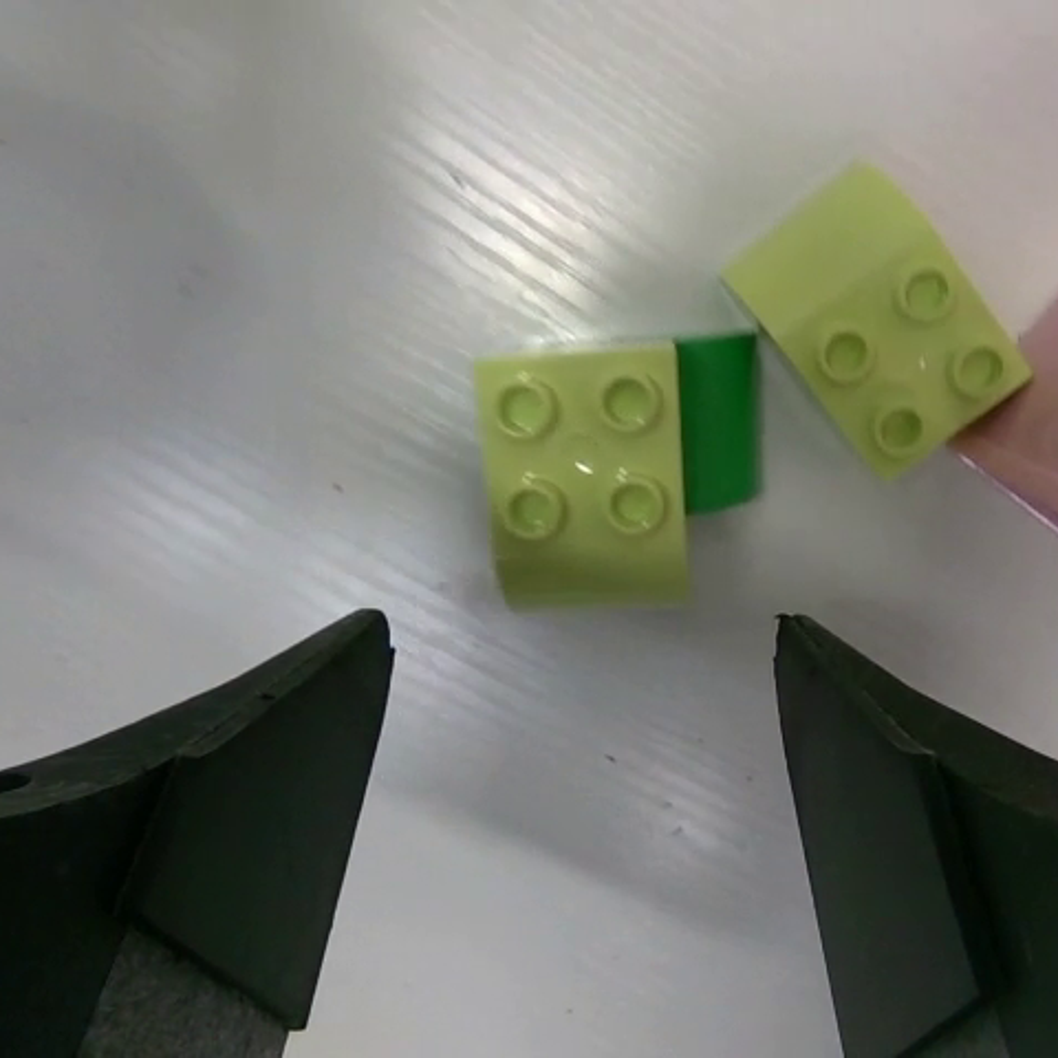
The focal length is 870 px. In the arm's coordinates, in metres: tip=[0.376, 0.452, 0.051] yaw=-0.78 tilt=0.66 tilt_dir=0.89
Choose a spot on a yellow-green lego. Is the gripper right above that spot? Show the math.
Yellow-green lego: pixel (854, 285)
Spot straight below the gripper: (596, 582)
Gap right in the image ≈ 0.045 m
Gap up in the image ≈ 0.058 m
Image right, in the arm's axes = (cos(yaw), sin(yaw)) = (cos(-0.78), sin(-0.78)) = (0.711, -0.703)
Image up, in the arm's axes = (-sin(yaw), cos(yaw)) = (0.703, 0.711)
Move = gap right × image right + gap up × image up = 0.045 × (0.711, -0.703) + 0.058 × (0.703, 0.711) = (0.073, 0.010) m
Goal = tip + move = (0.376, 0.452) + (0.073, 0.010) = (0.449, 0.462) m
Length of the move = √(0.073² + 0.010²) = 0.074 m
Lined up (within 0.02 m)? 0.074 ≥ 0.02, so no
